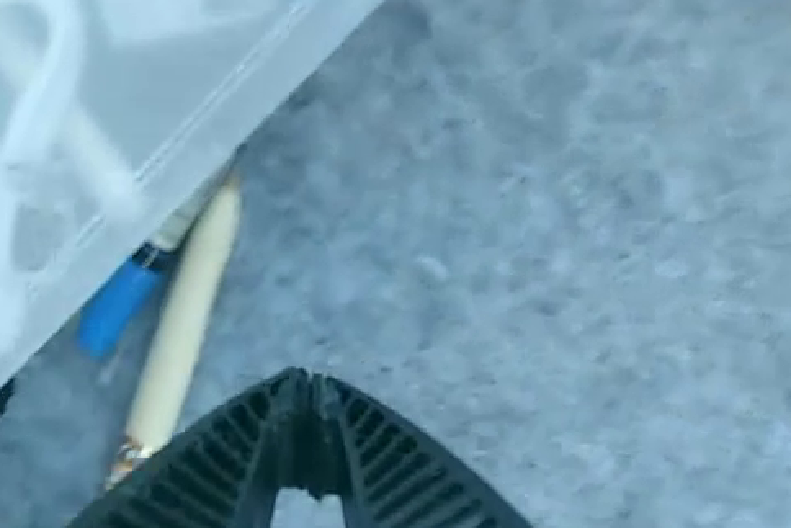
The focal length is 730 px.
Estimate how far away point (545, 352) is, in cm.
18.6
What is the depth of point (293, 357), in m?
0.182
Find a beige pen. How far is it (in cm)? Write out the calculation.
Location: (172, 355)
Endpoints: (158, 325), (202, 339)
Apparent size = sqrt((202 - 158)^2 + (339 - 325)^2) = 46 px
Actual size: about 1.1 cm
Distance from the camera = focal length * actual size / apparent size = 730 * 1.1 / 46 = 17.5 cm
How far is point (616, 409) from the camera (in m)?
0.186
